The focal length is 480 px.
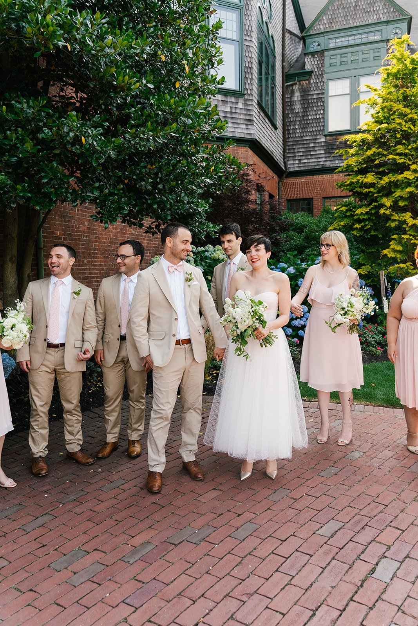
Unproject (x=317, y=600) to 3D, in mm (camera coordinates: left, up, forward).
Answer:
(-636, -1687, 2807)

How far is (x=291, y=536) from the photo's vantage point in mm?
3469

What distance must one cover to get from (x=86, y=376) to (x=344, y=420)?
14.0 feet

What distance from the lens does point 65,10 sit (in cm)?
415

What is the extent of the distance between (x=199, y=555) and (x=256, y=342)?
5.99 ft

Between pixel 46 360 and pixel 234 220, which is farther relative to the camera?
pixel 234 220

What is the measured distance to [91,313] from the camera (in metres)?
4.81

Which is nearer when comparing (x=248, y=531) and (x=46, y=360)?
(x=248, y=531)

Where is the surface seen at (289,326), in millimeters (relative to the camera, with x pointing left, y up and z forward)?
(-1661, -280, 9906)

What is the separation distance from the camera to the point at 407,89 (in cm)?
1146

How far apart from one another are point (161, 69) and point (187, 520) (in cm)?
509

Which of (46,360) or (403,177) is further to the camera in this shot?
(403,177)

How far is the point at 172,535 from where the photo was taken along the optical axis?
3506 mm

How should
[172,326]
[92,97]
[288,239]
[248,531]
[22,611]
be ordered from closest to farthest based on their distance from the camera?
1. [22,611]
2. [248,531]
3. [172,326]
4. [92,97]
5. [288,239]

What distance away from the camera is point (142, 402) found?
16.7 feet

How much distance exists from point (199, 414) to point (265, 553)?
1499 millimetres

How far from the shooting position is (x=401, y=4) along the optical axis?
19.8 metres

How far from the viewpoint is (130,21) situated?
219 inches

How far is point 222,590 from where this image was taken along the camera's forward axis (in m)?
2.89

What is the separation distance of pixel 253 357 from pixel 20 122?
3.12 metres

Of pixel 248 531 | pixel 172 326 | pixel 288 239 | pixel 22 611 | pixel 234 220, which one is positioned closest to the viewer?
pixel 22 611

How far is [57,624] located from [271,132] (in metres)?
15.8

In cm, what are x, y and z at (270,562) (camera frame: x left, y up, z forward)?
(-41, -165, 316)
